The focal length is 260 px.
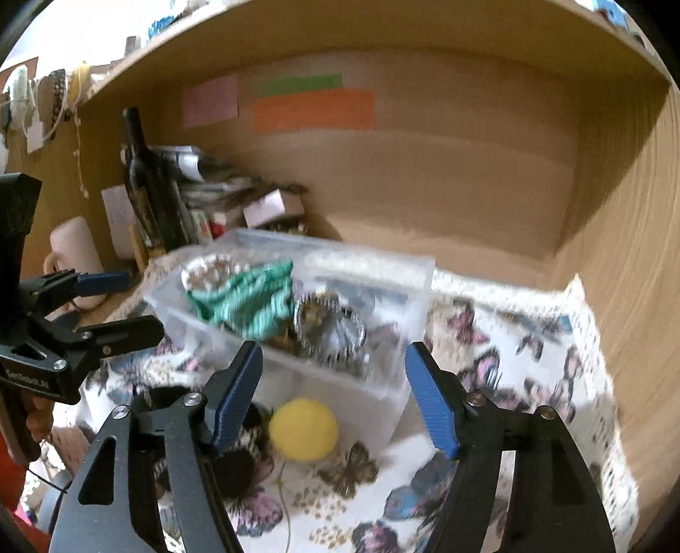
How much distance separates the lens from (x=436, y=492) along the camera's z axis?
131 millimetres

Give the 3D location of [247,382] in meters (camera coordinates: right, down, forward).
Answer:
(-0.032, 0.037, 0.083)

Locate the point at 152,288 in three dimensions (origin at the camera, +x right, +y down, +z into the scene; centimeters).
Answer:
(-19.4, 1.1, 22.4)

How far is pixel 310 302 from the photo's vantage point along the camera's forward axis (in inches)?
9.12

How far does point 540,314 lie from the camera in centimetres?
27.0

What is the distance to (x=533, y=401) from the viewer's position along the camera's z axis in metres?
0.181

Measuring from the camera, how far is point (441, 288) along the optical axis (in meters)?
0.331

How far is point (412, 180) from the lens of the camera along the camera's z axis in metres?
0.364

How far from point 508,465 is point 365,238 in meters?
0.379

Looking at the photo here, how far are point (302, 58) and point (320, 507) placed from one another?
20.62 inches

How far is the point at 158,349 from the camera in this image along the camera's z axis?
0.241 m

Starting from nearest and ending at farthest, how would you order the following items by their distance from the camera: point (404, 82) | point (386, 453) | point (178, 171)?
1. point (386, 453)
2. point (404, 82)
3. point (178, 171)

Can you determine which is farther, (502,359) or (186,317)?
(502,359)

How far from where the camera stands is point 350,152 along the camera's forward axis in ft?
1.212

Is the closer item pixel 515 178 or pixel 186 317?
pixel 186 317

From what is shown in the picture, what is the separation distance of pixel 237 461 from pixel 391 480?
0.363 feet

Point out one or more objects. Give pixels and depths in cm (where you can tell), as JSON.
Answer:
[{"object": "pale mug", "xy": [74, 254]}, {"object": "clear plastic box", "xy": [407, 297]}, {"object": "yellow soft ball", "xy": [303, 428], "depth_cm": 15.2}, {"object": "wooden desk niche", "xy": [425, 190], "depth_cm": 36.4}, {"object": "striped scrunchie", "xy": [335, 327], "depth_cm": 23.1}, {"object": "butterfly-print cloth", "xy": [511, 340], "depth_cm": 23.4}]

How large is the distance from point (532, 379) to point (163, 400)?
330 mm
